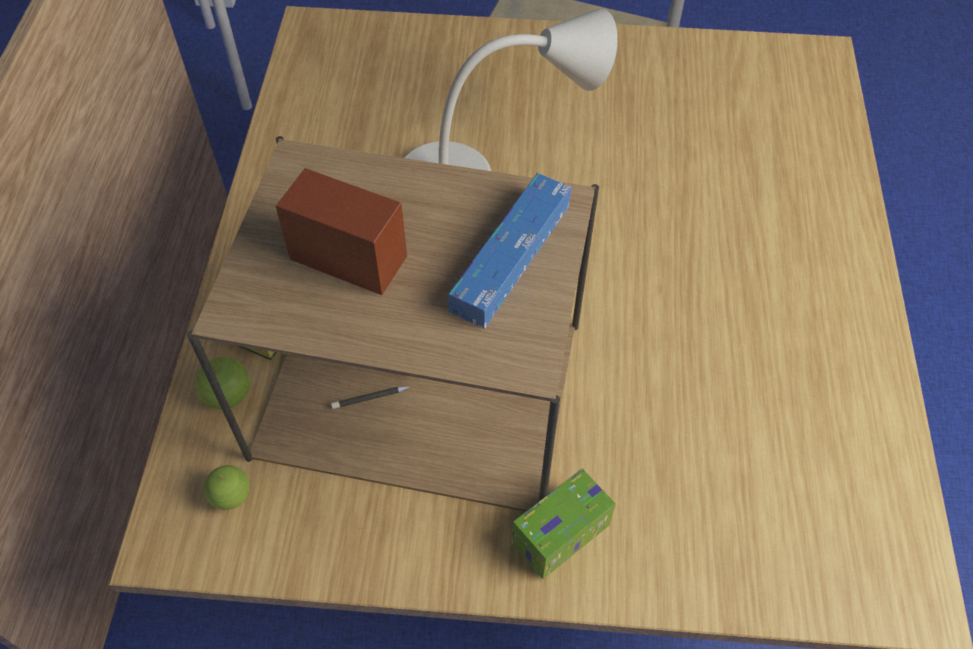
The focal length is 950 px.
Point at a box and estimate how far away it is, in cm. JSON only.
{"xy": [509, 251], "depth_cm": 110.3}
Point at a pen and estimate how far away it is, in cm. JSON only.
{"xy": [367, 397], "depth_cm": 138.6}
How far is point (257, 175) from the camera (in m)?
1.649
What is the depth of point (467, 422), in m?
1.373
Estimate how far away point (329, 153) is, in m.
1.239
